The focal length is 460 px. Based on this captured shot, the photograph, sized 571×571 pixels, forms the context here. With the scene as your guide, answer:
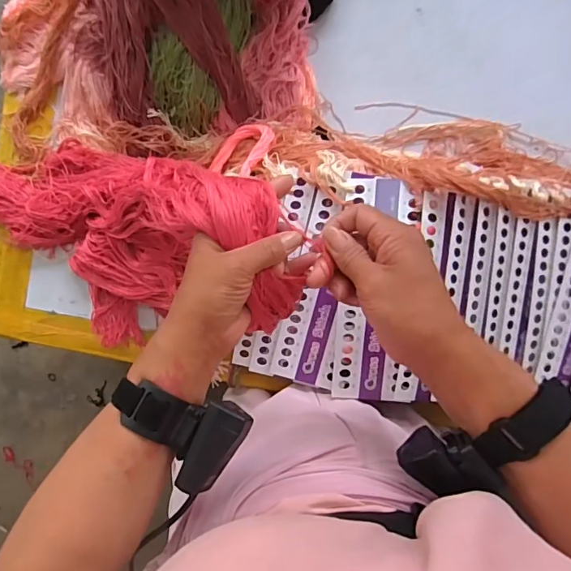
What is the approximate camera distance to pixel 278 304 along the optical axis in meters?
0.378

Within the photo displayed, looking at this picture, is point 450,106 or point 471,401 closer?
point 471,401

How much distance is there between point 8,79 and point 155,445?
58.3cm

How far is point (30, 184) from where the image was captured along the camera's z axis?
0.584 meters

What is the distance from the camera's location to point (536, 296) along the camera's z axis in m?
0.516

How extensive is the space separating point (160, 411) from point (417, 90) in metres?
0.548

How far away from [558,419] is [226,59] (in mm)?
483

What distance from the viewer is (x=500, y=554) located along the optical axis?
0.219 meters

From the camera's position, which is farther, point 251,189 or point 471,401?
point 251,189

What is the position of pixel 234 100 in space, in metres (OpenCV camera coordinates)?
(-0.067, -0.225, 0.566)

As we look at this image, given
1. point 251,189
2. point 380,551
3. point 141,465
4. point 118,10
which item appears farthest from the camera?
point 118,10

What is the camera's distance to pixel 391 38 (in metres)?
0.641

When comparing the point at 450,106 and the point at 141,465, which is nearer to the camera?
the point at 141,465

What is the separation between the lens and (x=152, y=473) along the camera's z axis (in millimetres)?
320

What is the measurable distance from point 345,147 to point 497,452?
1.254 feet

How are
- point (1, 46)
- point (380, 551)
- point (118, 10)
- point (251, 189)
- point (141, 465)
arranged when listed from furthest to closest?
1. point (1, 46)
2. point (118, 10)
3. point (251, 189)
4. point (141, 465)
5. point (380, 551)

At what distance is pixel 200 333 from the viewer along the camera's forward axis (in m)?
0.333

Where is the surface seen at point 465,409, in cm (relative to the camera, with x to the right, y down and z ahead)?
(11.7, 8.5, 33.1)

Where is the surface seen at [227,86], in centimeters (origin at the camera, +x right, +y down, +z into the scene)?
(-7.4, -23.8, 55.5)

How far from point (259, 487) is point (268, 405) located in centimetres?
16.6

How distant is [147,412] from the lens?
31.0 centimetres

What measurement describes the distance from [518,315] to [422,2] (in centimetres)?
42.0

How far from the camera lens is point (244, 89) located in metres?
0.571
